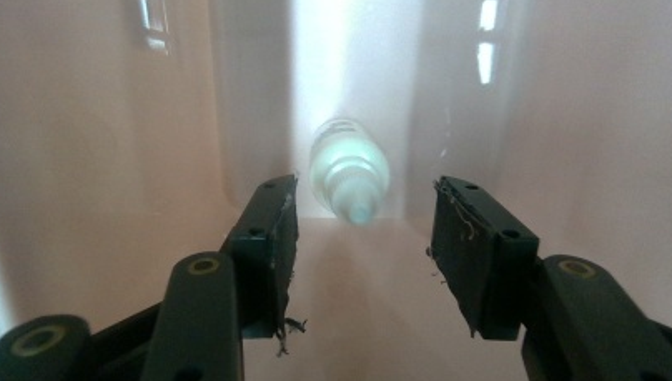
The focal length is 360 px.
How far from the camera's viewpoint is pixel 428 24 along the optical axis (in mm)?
164

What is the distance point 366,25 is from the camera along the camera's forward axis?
0.536 feet

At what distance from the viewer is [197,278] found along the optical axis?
0.065 meters

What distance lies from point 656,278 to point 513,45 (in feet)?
0.540

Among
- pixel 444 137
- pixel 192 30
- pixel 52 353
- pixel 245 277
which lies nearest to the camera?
pixel 52 353

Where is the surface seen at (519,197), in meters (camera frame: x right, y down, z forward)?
(0.099, 0.004, 0.196)

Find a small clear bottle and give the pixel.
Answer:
[348, 168]

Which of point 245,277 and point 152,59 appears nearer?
point 245,277

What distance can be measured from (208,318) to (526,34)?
0.180 metres

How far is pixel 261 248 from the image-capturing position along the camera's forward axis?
0.245ft

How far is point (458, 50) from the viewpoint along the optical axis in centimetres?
16.9

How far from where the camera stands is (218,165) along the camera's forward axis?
183 millimetres

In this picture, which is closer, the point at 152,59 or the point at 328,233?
the point at 152,59

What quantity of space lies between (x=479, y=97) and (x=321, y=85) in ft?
0.253

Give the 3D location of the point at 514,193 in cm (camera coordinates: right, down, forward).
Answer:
(9.6, 0.2, 19.5)

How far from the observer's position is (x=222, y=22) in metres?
0.160

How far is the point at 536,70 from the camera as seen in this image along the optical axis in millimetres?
173

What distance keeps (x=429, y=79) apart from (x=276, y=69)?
7.3 cm
